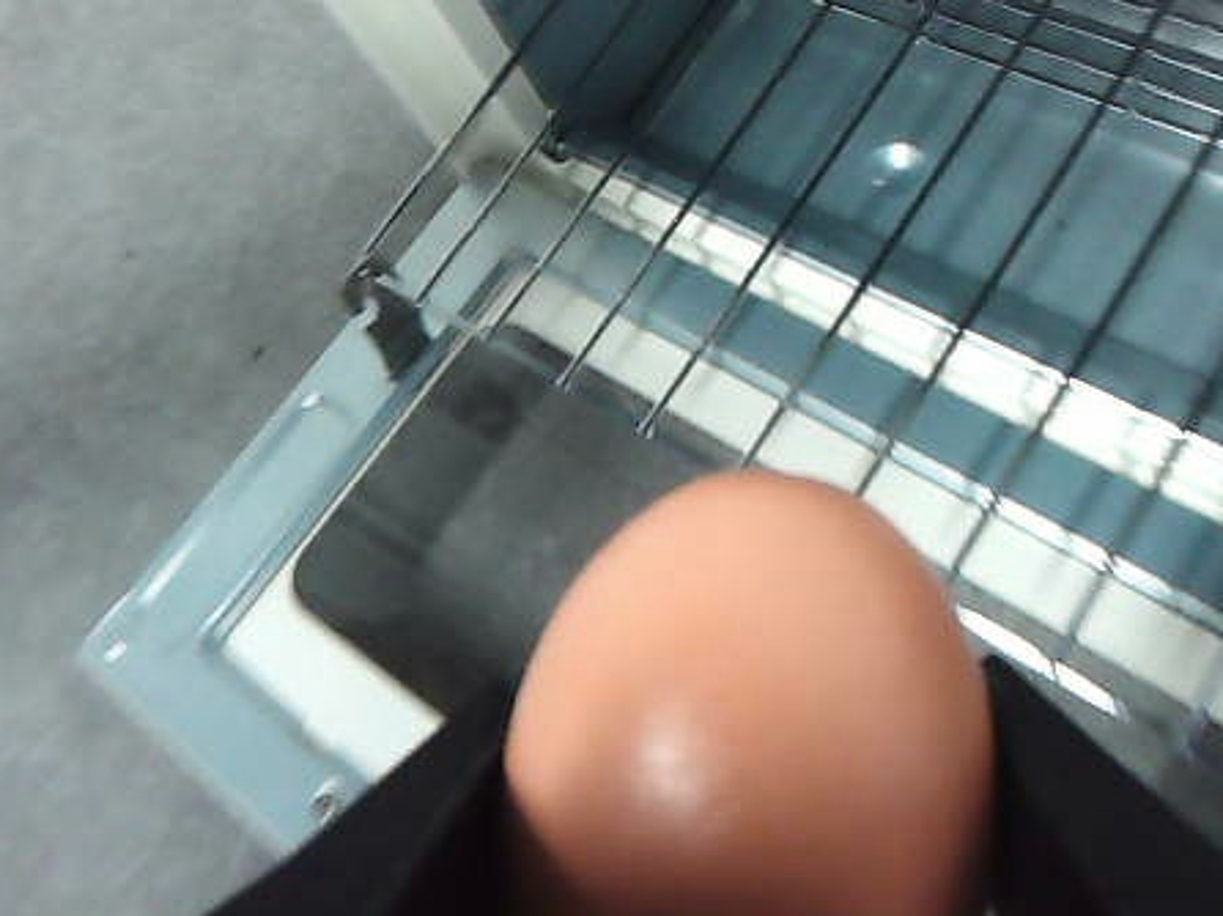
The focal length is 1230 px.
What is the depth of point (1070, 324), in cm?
30.5
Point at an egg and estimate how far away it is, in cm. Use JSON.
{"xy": [752, 739], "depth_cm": 9.1}
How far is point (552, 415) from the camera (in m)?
0.35
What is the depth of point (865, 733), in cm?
9.3
